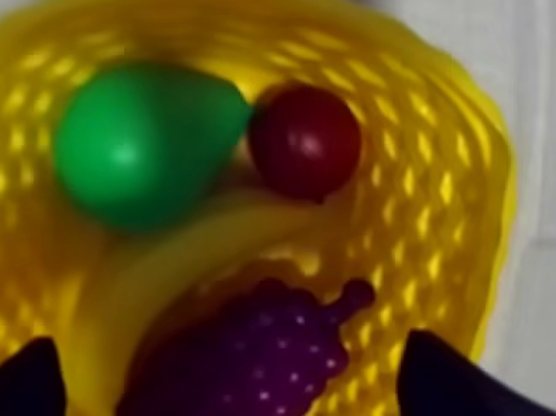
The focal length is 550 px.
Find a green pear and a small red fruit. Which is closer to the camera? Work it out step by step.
Green pear: pixel (139, 141), depth ≈ 18.7 cm
Small red fruit: pixel (304, 141), depth ≈ 21.2 cm
Comparison: 18.7 < 21.2
Answer: green pear
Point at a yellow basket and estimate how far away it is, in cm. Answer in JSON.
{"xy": [467, 191], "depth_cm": 18.8}
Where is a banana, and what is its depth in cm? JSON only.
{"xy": [146, 282], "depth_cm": 22.6}
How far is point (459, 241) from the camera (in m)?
0.195
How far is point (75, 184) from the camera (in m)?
0.193
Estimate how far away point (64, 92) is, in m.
0.184
